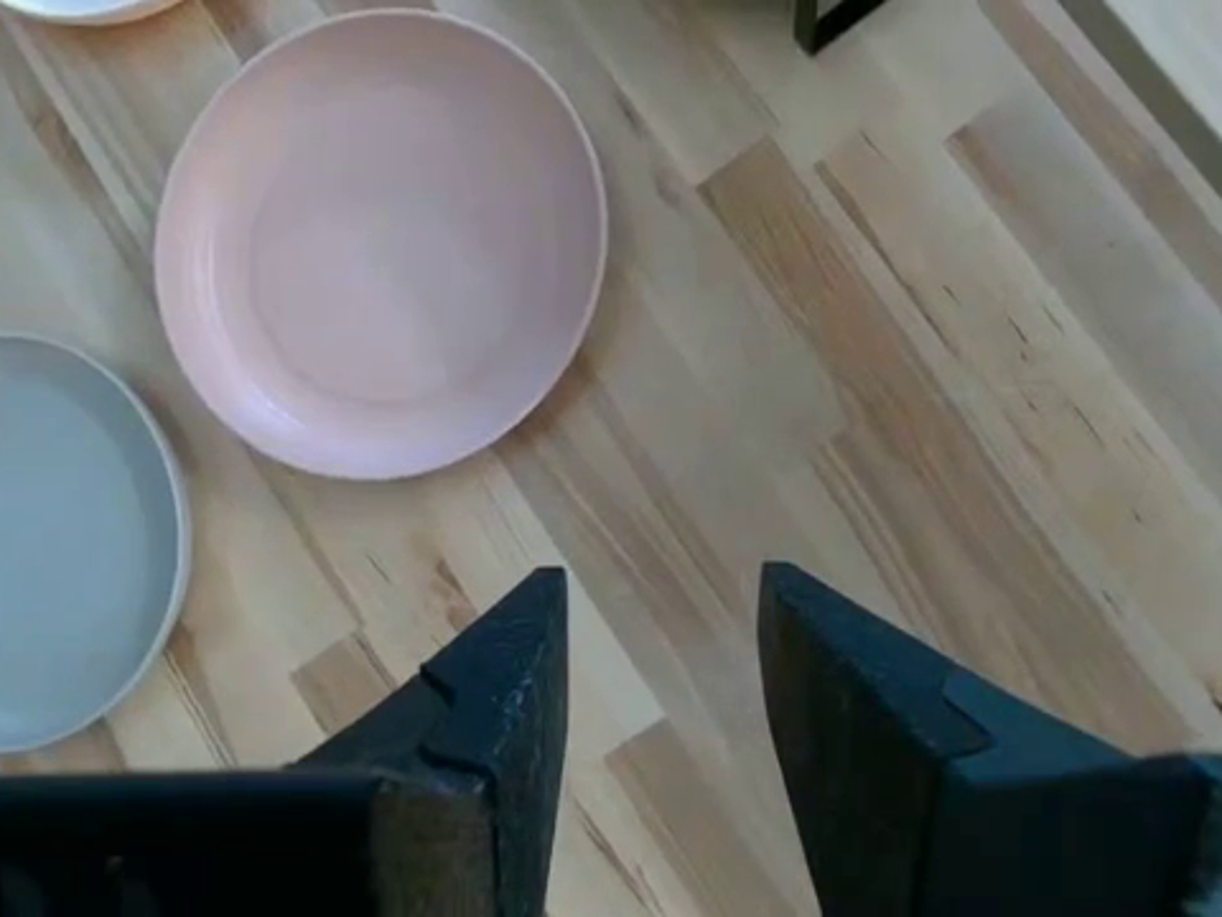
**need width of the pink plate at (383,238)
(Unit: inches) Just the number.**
7.8

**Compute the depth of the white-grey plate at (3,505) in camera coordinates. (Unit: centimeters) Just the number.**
38.7

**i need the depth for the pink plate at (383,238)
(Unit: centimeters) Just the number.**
36.8

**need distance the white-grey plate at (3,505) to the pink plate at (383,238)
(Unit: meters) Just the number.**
0.222

